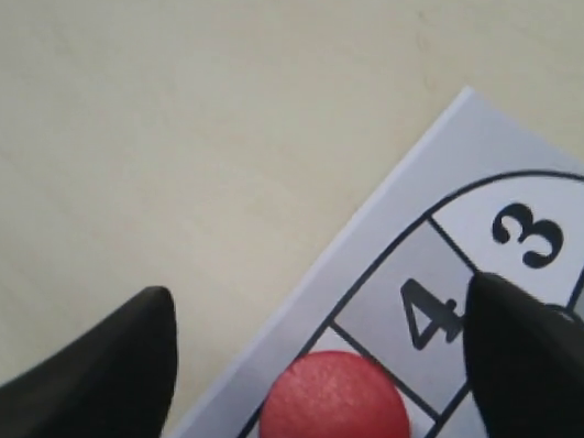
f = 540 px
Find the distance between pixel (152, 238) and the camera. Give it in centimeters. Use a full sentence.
The distance from the camera to pixel (152, 238) is 20.5 centimeters.
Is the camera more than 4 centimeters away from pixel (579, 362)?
Yes
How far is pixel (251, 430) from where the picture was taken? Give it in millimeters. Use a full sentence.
In this image, the depth of pixel (251, 430) is roughly 178 millimeters.
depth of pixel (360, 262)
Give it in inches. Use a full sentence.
Looking through the camera, pixel (360, 262) is about 7.6 inches away.
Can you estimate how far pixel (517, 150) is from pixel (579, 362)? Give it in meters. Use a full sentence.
Pixel (579, 362) and pixel (517, 150) sit about 0.137 meters from each other.
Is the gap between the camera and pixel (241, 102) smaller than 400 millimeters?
Yes
